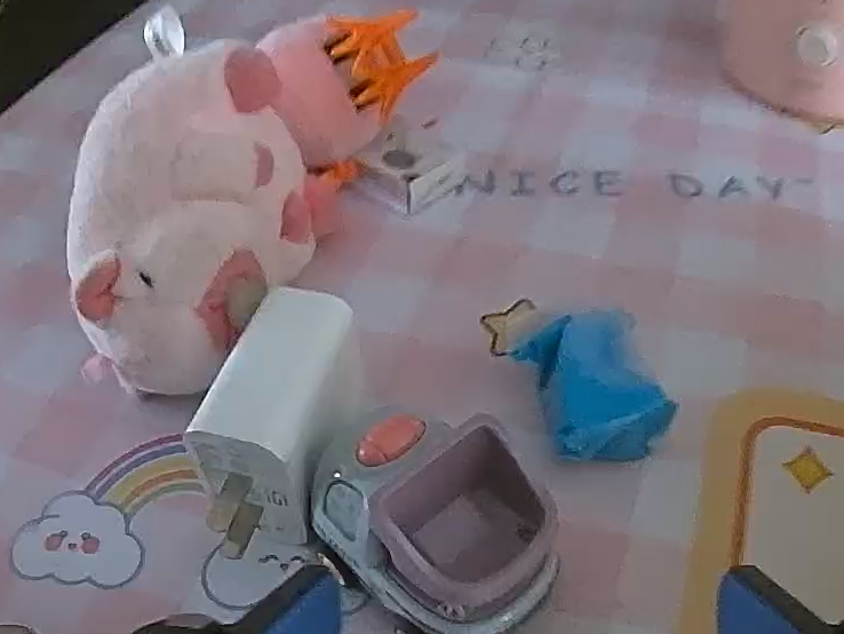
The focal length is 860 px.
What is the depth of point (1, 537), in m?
0.207
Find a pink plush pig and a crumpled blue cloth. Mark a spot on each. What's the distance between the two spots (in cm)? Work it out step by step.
Pink plush pig: pixel (177, 236), depth ≈ 21.2 cm
Crumpled blue cloth: pixel (600, 385), depth ≈ 22.1 cm
Offset across the image ≈ 11.8 cm
Depth offset = 22.1 − 21.2 = 0.9 cm
Straight-line distance = √(offset across the image² + depth offset²) = √(11.8² + 0.9²) = 11.8 cm
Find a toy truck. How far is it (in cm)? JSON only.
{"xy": [440, 535], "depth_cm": 18.1}
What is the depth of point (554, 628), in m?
0.200
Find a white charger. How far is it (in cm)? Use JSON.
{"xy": [269, 407], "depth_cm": 19.0}
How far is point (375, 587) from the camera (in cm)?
18.9
